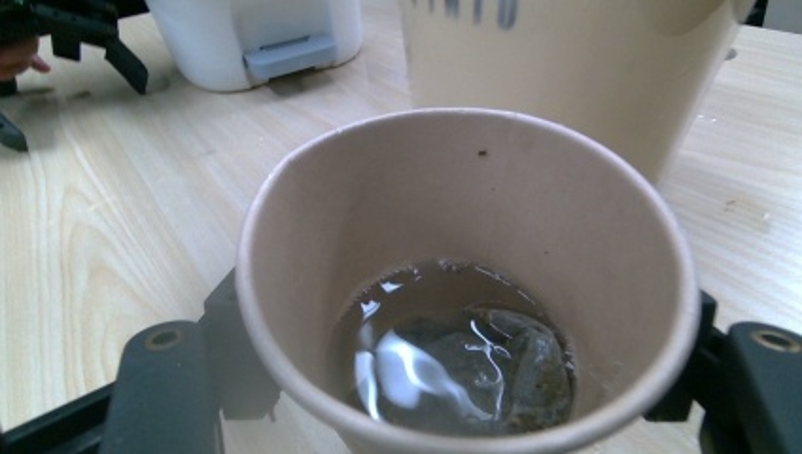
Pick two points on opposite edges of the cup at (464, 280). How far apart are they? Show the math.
True size ~ 7.4 cm
Endpoints: (237, 280), (693, 280)
Size in pixels = 693 - 237 = 456 px
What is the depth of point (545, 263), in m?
0.117
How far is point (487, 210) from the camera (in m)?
0.124
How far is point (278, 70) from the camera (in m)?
0.296
